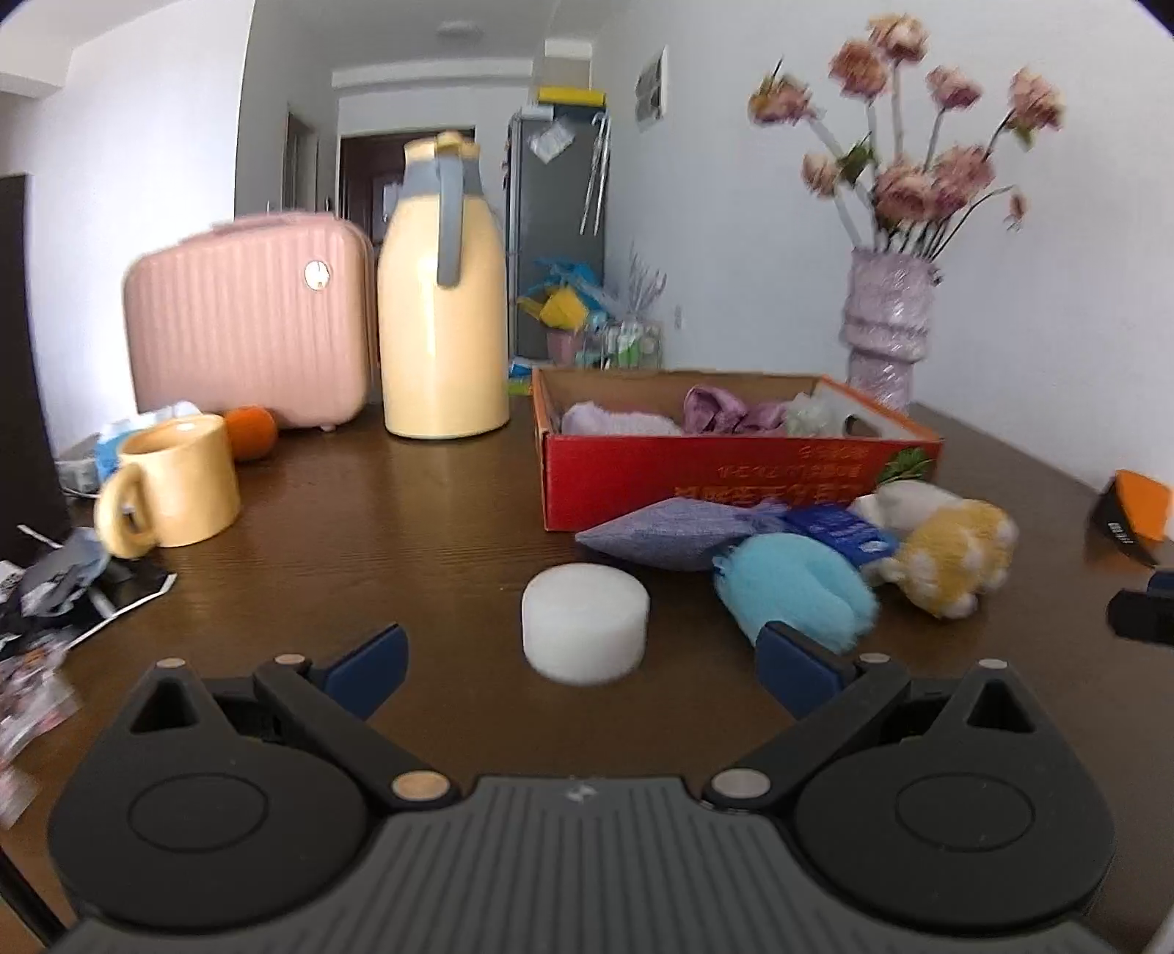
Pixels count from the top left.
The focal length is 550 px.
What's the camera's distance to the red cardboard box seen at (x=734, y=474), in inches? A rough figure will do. 15 in
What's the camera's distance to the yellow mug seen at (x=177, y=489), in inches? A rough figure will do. 12 in
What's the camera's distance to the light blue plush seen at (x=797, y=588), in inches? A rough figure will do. 10 in
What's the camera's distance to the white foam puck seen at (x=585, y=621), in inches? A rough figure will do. 9 in
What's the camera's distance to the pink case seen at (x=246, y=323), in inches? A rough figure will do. 19 in
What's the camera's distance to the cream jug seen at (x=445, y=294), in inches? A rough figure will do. 19 in
